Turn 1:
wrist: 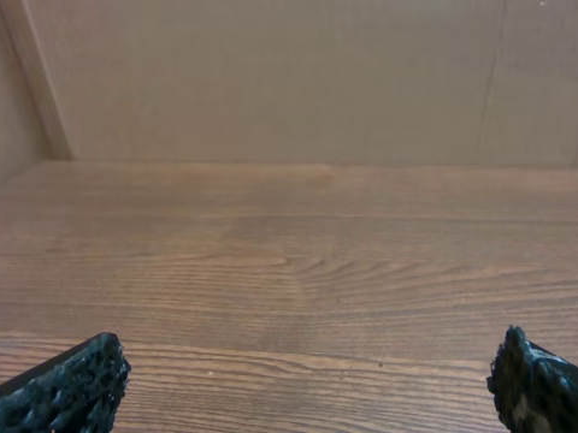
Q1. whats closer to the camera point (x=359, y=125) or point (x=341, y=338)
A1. Point (x=341, y=338)

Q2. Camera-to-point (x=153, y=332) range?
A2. About 338 millimeters

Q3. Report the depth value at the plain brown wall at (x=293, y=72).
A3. About 572 millimeters

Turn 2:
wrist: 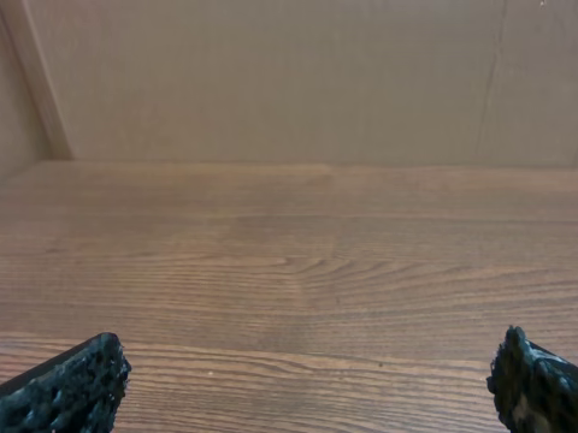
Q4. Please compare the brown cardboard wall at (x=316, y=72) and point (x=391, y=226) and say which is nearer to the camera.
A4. Point (x=391, y=226)

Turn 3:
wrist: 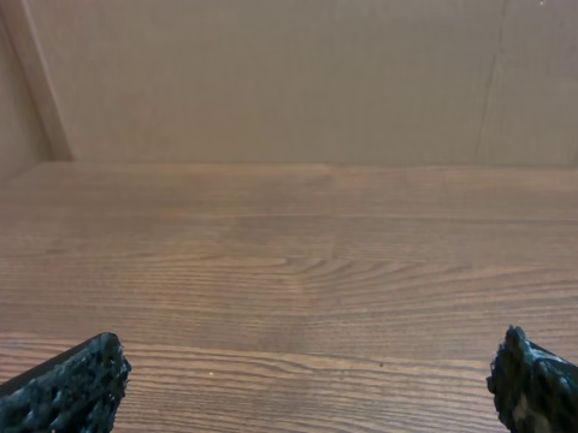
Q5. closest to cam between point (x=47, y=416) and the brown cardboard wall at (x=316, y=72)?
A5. Point (x=47, y=416)

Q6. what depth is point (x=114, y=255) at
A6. About 447 millimeters

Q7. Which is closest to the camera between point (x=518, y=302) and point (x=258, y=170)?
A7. Point (x=518, y=302)

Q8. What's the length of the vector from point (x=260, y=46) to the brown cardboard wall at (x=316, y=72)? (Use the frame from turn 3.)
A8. About 87 millimeters

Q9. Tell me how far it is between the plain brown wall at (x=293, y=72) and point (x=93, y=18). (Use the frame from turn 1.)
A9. About 302 millimeters

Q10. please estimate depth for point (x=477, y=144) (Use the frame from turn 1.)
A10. About 573 millimeters

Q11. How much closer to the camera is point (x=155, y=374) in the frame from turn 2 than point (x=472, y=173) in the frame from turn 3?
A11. 259 millimeters

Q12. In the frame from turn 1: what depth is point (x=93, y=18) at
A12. About 587 millimeters

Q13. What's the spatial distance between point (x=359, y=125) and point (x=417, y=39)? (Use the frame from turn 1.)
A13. About 143 millimeters

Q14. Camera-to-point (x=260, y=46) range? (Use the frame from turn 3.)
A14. About 561 millimeters

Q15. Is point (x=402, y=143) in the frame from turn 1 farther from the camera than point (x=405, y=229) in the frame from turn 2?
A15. Yes

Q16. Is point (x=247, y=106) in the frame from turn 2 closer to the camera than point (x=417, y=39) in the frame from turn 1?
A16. No

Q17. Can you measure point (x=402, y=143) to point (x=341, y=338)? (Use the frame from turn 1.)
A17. About 375 millimeters

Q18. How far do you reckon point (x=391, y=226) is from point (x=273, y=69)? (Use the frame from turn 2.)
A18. About 294 millimeters

